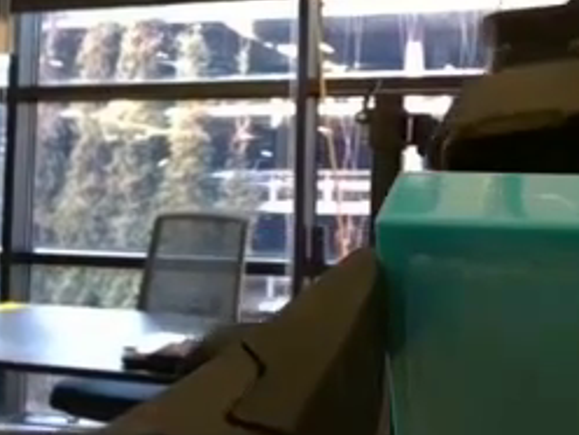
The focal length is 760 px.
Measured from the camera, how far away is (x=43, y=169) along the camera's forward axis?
13.309ft

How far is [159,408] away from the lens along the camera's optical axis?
67mm

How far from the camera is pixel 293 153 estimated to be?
3.546m

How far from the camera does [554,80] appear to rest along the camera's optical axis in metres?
0.179

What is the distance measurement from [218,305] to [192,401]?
284.7 cm

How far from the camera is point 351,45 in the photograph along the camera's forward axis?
11.220 ft

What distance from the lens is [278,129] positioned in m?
3.568

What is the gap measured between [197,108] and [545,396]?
12.110 feet

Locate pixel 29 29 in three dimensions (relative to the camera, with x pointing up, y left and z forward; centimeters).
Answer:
(96.0, 128.8, 405.3)

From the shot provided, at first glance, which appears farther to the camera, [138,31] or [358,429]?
[138,31]

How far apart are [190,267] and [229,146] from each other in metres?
0.831

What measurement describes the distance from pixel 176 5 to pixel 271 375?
3828mm

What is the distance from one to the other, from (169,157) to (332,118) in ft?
2.764

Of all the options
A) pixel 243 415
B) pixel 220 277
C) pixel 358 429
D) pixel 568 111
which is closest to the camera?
pixel 243 415

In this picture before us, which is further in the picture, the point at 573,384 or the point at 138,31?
the point at 138,31

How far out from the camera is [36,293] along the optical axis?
4.068 m

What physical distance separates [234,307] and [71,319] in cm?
53.9

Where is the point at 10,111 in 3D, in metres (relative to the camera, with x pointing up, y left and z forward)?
(0.549, 1.377, 4.105)

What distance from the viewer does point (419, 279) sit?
0.097 m

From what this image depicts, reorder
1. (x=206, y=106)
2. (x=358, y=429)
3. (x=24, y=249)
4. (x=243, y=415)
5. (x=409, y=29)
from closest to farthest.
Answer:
1. (x=243, y=415)
2. (x=358, y=429)
3. (x=409, y=29)
4. (x=206, y=106)
5. (x=24, y=249)

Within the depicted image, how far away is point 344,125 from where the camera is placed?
3443 millimetres

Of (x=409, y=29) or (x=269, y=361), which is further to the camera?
(x=409, y=29)

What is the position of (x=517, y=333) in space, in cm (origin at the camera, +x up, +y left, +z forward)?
(-1.5, -2.9, 9.5)
